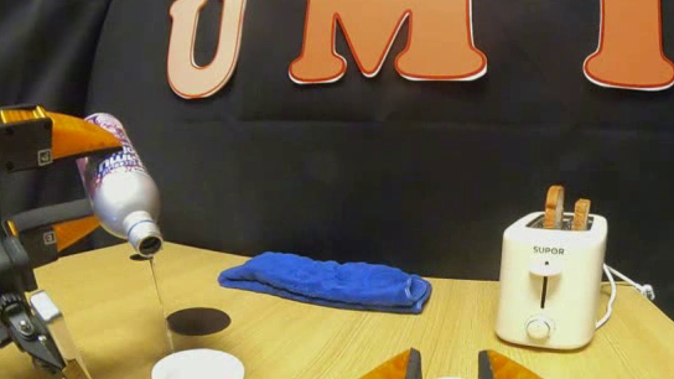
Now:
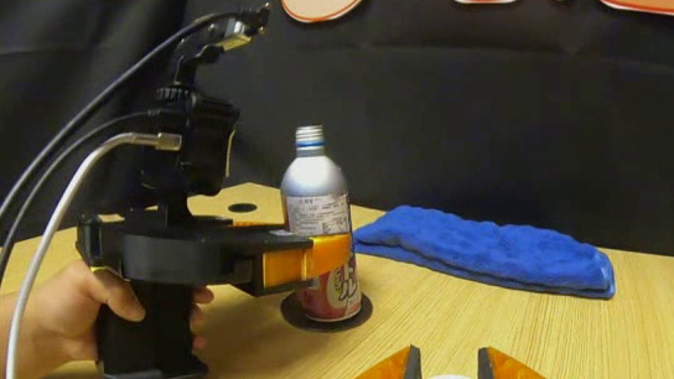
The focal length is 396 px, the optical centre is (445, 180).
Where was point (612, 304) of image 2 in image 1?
[419, 317]
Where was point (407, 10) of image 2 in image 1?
[262, 87]
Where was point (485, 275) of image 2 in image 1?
[318, 299]
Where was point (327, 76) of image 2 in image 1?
[205, 145]
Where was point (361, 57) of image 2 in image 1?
[227, 129]
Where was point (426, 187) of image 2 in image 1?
[283, 235]
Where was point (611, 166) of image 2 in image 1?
[421, 208]
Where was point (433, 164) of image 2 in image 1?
[285, 215]
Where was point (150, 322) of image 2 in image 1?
moved
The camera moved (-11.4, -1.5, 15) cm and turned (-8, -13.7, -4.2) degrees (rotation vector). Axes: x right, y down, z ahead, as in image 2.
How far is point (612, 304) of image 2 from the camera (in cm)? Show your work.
Same point in image 1: (419, 317)
Lens distortion: too large to triangulate
Depth ≈ 41.9 cm
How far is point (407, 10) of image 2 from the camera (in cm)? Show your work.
Same point in image 1: (262, 87)
Lens distortion: too large to triangulate
Depth ≈ 59.3 cm
